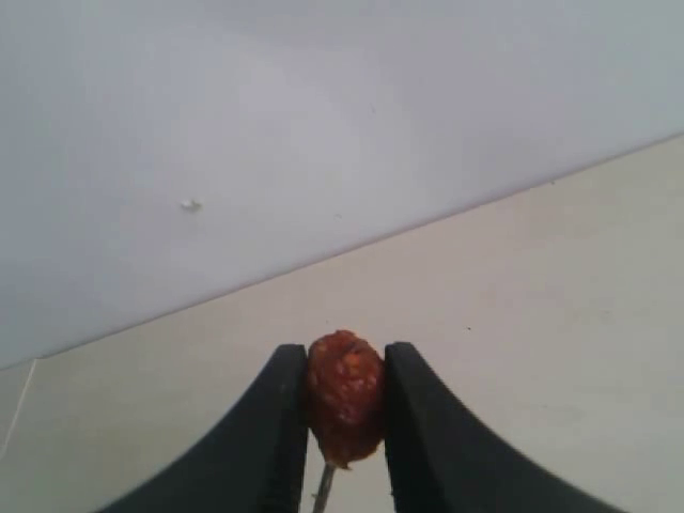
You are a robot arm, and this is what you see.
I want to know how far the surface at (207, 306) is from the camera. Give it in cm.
57.3 centimetres.
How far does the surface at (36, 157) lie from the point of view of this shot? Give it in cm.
39.5 centimetres.
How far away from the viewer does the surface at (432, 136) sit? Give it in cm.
34.8 centimetres.
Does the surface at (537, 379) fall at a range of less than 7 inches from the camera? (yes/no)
No.
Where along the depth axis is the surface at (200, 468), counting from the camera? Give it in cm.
7.1 centimetres.
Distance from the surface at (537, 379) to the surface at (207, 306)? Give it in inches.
14.4 inches.
